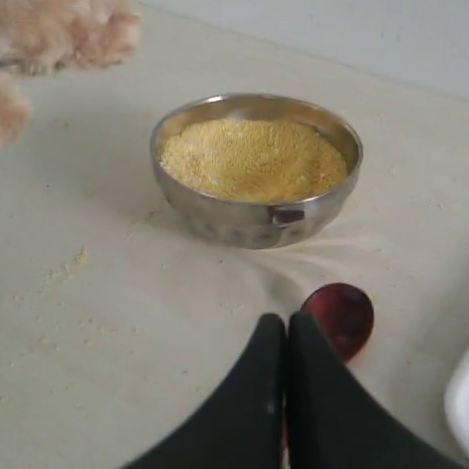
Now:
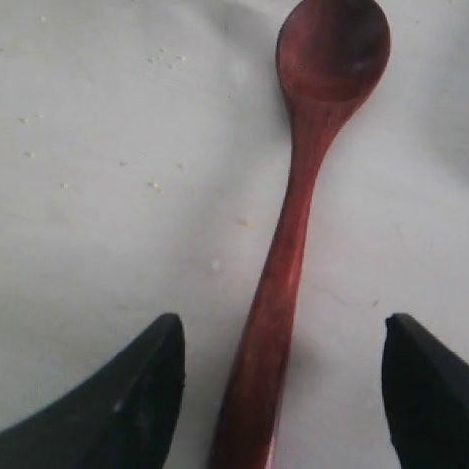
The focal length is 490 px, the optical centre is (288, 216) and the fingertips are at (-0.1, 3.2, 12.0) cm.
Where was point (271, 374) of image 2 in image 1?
out of view
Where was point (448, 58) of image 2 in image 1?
[416, 340]
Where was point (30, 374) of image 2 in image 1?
out of view
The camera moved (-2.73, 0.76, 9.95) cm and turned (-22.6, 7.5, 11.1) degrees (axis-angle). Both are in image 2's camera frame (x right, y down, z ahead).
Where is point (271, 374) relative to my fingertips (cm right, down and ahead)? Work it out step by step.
Match in image 1: out of view, so can't triangulate
Estimated depth ≈ 13.4 cm
Right of the camera = (x − centre x) × depth / focal length = (271 − 288) × 13.4 / 490 = -0.5 cm
Down from the camera = (y − centre y) × depth / focal length = (374 − 216) × 13.4 / 490 = 4.3 cm
From the fingertips = (right, down, depth) − fingertips = (-0.5, 4.3, 13.4) − (-0.1, 3.2, 12.0) = (-0.4, 1.1, 1.4) cm
Would closing now pinch that exact spot? maybe
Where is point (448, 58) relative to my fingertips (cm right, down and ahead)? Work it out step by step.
Match in image 1: (416, 340)
Lens distortion: small
Without the rotation = (416, 340) rotated by (22.6, -7.5, -11.1) degrees = (350, 124)
Parallax in x = 350 − 448 = -98 px
Pixels from centre = 350 − 288 = 62 px
Depth = (focal length × move right − pixels from centre × move ahead) / parallax = (490 × (-2.73) − 62 × 9.95) / (-98) = (-1337.7 − 616.9) / (-98) = -1954.6 / (-98) = 19.9 cm
Right of the camera = (x − centre x) × depth / focal length = (448 − 288) × 19.9 / 490 = 6.5 cm
Down from the camera = (y − centre y) × depth / focal length = (58 − 216) × 19.9 / 490 = -6.4 cm
From the fingertips = (right, down, depth) − fingertips = (6.5, -6.4, 19.9) − (-0.1, 3.2, 12.0) = (6.6, -9.6, 7.9) cm
Would closing now pinch that exact spot? no
